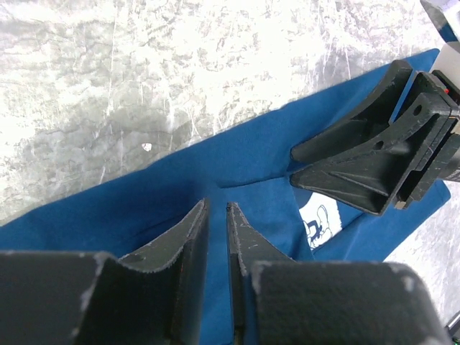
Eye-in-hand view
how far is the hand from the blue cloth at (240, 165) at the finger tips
0.102 m.

